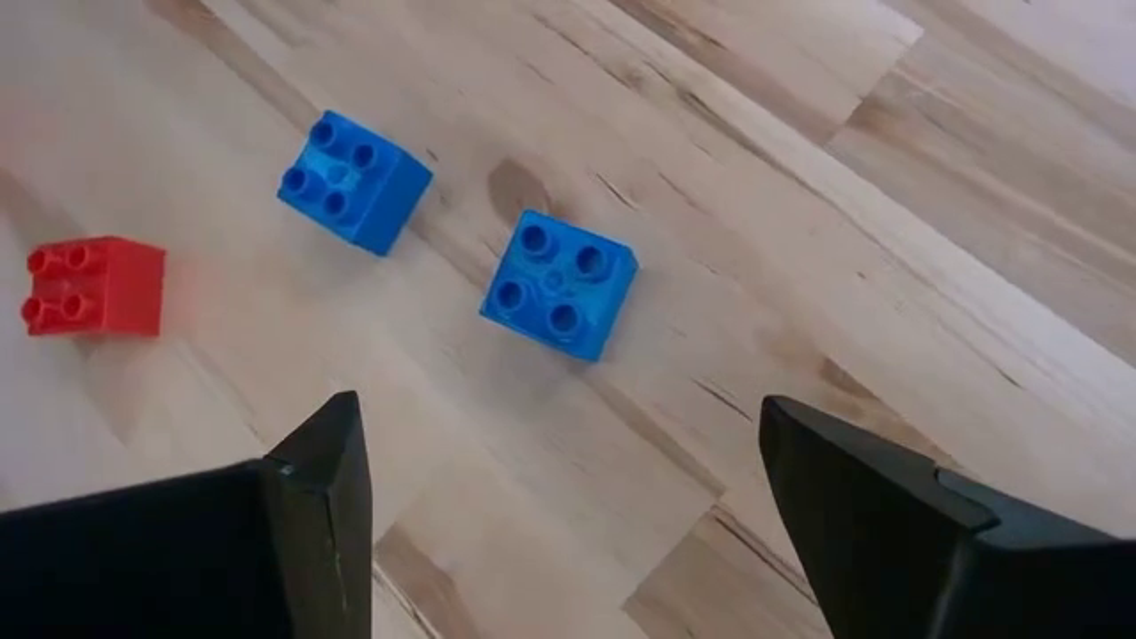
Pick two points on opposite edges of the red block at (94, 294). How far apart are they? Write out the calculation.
Physical size ≈ 3.2 cm
Edge pixels: (94, 238), (94, 334)
Apparent size = 334 - 238 = 96 px
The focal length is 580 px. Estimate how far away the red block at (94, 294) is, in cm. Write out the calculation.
Distance from the camera = focal length * physical size / apparent size = 580 * 3.2 / 96 = 19.3 cm
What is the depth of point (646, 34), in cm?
17.8
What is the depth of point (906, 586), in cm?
7.1
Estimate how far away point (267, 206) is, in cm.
19.9
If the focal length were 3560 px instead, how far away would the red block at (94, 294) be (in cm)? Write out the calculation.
Distance from the camera = focal length * physical size / apparent size = 3560 * 3.2 / 96 = 118.7 cm
